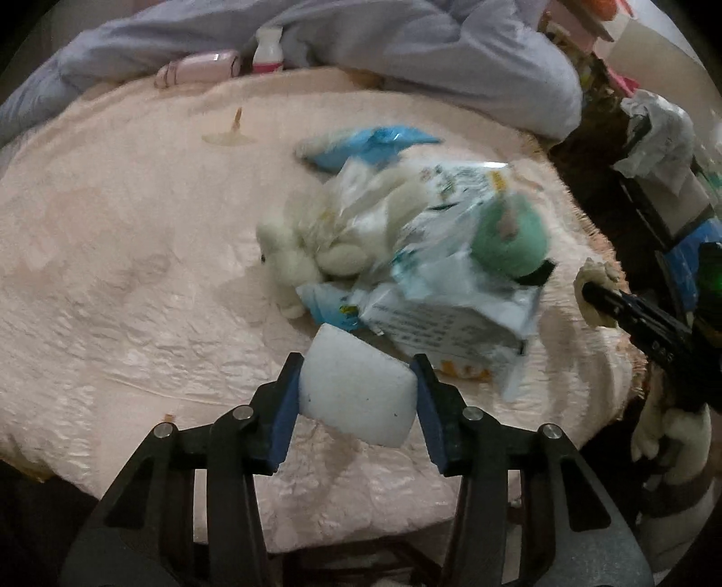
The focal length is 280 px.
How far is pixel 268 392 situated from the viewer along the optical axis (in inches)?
3.43

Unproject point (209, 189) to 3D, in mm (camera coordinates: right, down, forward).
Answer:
(-140, -99, 223)

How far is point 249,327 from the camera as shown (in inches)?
6.72

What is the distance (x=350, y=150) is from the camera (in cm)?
21.2

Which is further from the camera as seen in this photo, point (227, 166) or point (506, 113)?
point (506, 113)

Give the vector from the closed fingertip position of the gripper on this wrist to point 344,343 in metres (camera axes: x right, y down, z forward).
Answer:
(-0.005, -0.014, -0.014)

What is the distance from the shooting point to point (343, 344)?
4.55 inches

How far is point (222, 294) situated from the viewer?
0.178 m

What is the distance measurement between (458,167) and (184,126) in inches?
13.21

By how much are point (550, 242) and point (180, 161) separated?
1.404 feet

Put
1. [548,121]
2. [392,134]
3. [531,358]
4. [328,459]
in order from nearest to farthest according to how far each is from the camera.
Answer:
[328,459]
[531,358]
[392,134]
[548,121]

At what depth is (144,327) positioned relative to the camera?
150 millimetres

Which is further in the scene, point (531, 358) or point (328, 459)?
point (531, 358)

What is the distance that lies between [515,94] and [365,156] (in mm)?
297

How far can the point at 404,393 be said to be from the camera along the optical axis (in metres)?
0.107

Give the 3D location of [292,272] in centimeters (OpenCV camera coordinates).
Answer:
(-3.8, -1.3, 15.8)

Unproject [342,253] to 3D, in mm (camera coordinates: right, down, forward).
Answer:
(-8, -22, 150)

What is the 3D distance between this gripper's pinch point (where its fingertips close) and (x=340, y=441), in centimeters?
5.4

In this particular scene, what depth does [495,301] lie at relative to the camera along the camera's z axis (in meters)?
0.149

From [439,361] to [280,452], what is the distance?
0.120 metres

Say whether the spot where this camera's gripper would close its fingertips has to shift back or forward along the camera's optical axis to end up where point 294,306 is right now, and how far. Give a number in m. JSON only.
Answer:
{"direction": "forward", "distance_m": 0.043}

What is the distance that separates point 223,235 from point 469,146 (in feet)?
1.139

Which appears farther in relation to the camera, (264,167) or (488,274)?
(264,167)

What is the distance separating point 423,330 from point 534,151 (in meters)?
0.437

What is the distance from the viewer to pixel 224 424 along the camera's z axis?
68mm

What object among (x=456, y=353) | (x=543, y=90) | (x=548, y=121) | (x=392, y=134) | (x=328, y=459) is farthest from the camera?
(x=548, y=121)

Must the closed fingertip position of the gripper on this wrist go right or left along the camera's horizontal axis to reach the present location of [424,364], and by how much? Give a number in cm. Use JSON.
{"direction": "right", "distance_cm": 2.8}
